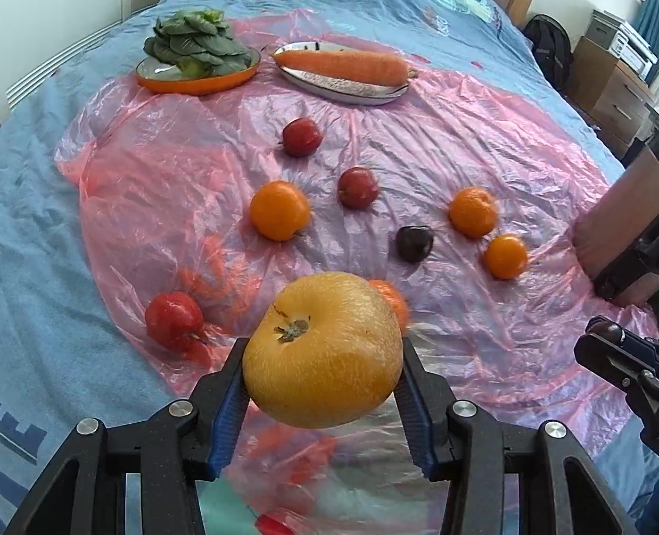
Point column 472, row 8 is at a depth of 35.3 inches.
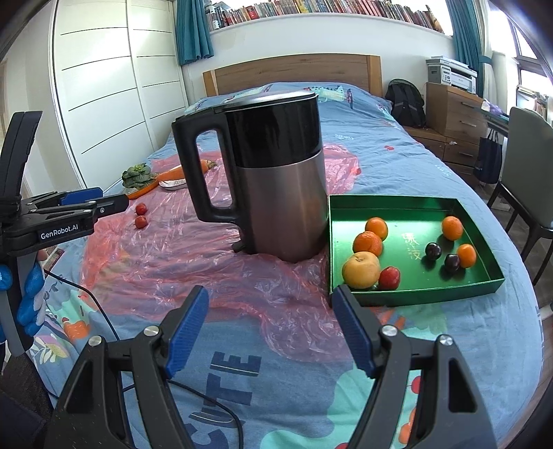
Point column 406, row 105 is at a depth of 46.6 inches.
